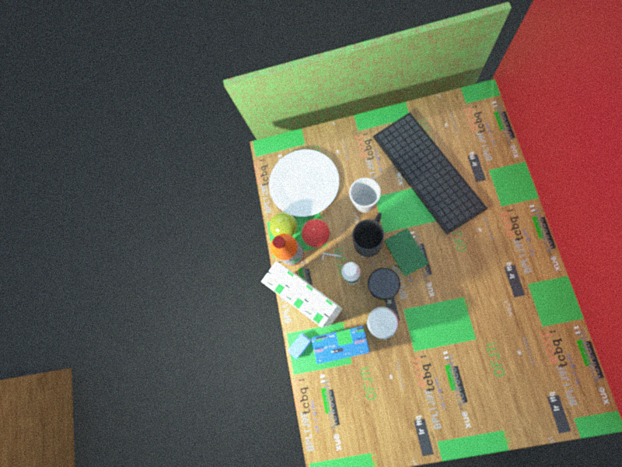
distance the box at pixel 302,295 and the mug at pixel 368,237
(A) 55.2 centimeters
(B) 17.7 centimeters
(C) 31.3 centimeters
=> C
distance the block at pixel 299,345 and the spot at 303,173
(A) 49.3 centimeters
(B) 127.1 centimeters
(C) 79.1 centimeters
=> A
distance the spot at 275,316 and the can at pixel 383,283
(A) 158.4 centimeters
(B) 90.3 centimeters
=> B
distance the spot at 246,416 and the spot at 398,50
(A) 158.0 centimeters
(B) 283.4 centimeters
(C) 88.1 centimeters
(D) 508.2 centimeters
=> A
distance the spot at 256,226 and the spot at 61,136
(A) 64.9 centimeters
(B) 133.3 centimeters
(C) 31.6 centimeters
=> B
